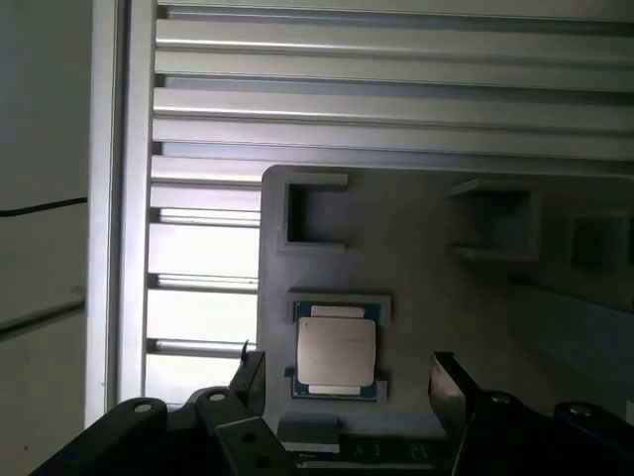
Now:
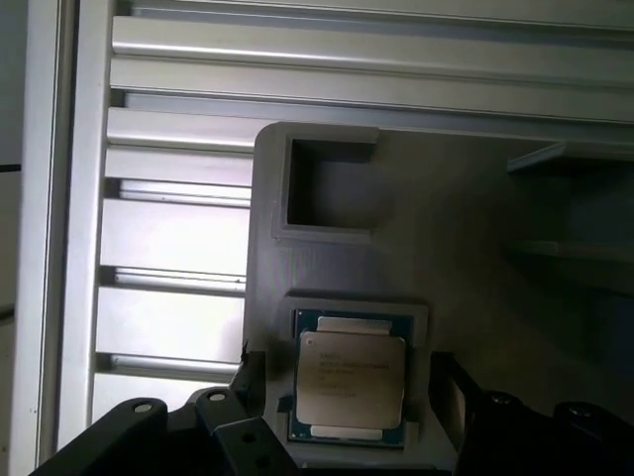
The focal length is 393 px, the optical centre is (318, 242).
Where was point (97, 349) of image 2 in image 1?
[148, 336]
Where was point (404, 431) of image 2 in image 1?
[376, 388]
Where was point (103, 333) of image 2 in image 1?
[151, 324]
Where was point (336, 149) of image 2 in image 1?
[320, 186]
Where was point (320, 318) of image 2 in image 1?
[313, 307]
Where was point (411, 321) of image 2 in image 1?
[379, 308]
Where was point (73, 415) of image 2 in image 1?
[131, 385]
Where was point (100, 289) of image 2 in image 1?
[149, 290]
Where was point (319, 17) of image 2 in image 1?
[306, 83]
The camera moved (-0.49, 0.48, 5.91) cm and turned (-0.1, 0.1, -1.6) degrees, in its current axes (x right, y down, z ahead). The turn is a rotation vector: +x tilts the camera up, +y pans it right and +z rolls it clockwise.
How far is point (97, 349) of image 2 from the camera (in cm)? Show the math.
Same point in image 1: (148, 336)
Lens distortion: small
Without the rotation = (148, 336) rotated by (0.1, -0.1, 1.6) degrees = (145, 331)
Disparity in x = 145 - 97 = 48 px
Pixels from centre = 145 - 318 = -173 px
Depth = (focal length * move right - pixels from centre * move ahead) / disparity = (393 * (-0.49) - (-173) * 5.91) / 48 = (-192.57 - (-1022.43)) / 48 = 829.86 / 48 = 17.3 cm
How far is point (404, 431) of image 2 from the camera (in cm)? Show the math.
Same point in image 1: (376, 388)
Lens distortion: small
Without the rotation = (376, 388) rotated by (0.1, -0.1, 1.6) degrees = (371, 389)
Disparity in y = 389 - 431 = -42 px
Pixels from centre = 389 - 242 = 147 px
Depth = (focal length * move down - pixels from centre * move ahead) / disparity = (393 * 0.48 - 147 * 5.91) / (-42) = (188.64 - 868.77) / (-42) = -680.13 / (-42) = 16.2 cm
